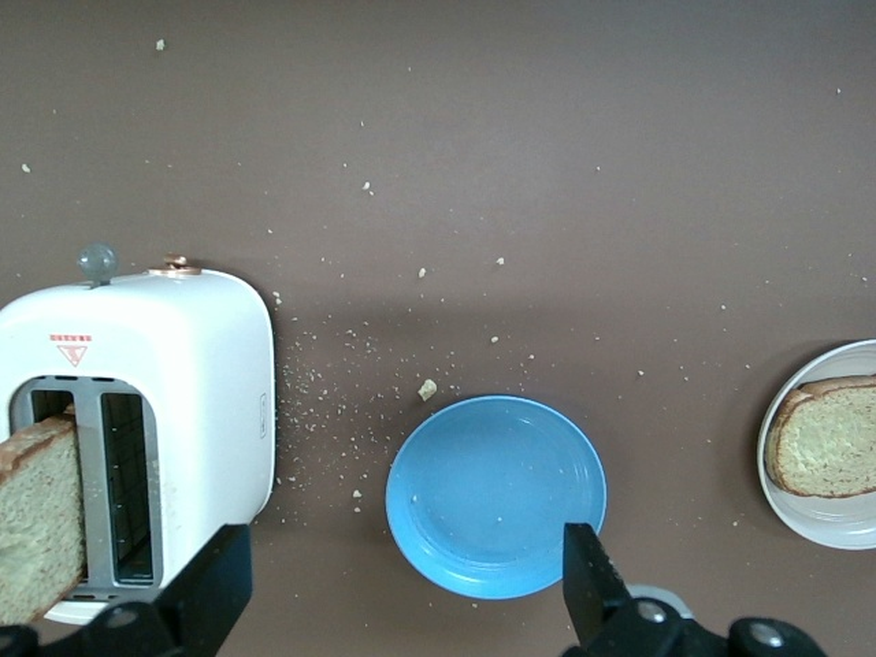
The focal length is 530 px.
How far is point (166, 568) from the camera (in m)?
0.33
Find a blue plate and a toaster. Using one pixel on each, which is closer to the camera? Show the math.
Blue plate: at (490, 478), depth ~ 49.2 cm
Toaster: at (159, 355), depth ~ 31.0 cm
Comparison: 31.0 < 49.2
Closer to the camera: toaster
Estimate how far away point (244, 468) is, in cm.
40.3
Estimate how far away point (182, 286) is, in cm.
36.9
